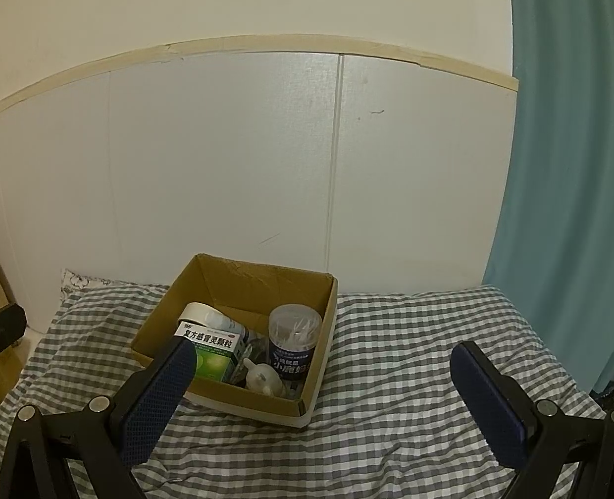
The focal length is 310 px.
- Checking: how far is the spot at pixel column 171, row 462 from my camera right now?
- That's 10.9 in.
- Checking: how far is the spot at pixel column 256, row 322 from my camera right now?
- That's 18.6 in.
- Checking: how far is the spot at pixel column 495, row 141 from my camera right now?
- That's 17.7 in.
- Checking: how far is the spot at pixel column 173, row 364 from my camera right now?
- That's 3.5 in.
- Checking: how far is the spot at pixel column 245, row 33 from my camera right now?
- That's 14.9 in.
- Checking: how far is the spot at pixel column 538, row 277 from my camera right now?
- That's 25.7 in.
